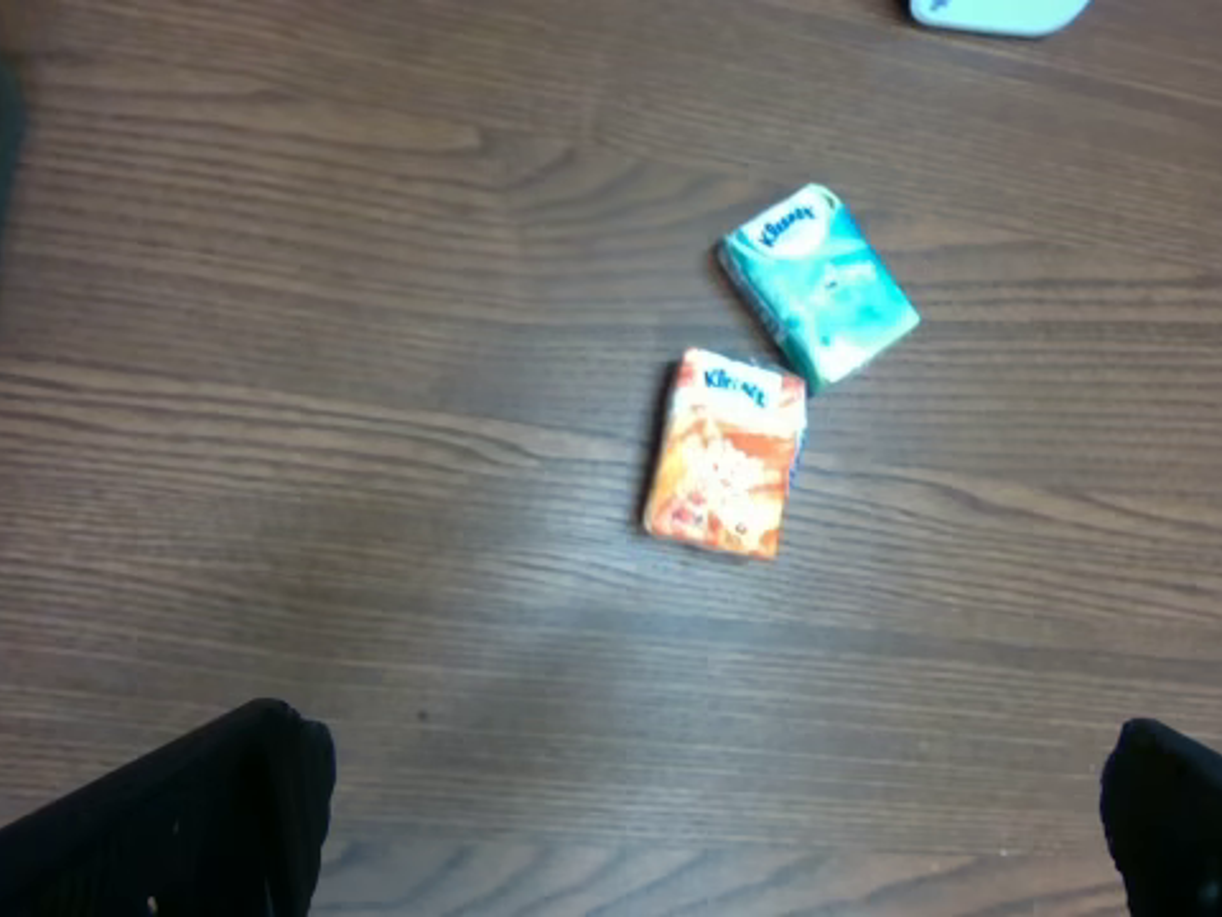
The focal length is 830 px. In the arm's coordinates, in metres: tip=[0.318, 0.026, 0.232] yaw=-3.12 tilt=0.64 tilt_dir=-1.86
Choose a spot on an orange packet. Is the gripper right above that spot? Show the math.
Orange packet: pixel (734, 431)
Spot straight below the gripper: (572, 634)
Gap right in the image ≈ 0.058 m
Gap up in the image ≈ 0.078 m
Image right, in the arm's axes = (cos(yaw), sin(yaw)) = (cos(-3.12), sin(-3.12)) = (-1.000, -0.022)
Image up, in the arm's axes = (-sin(yaw), cos(yaw)) = (0.022, -1.000)
Move = gap right · image right + gap up · image up = 0.058 · (-1.000, -0.022) + 0.078 · (0.022, -1.000) = (-0.056, -0.079) m
New position = tip + move = (0.318, 0.026) + (-0.056, -0.079) = (0.262, -0.053) m
Length of the move = √((-0.056)² + (-0.079)²) = 0.097 m
Lined up (within 0.02 m)? 0.097 ≥ 0.02, so no
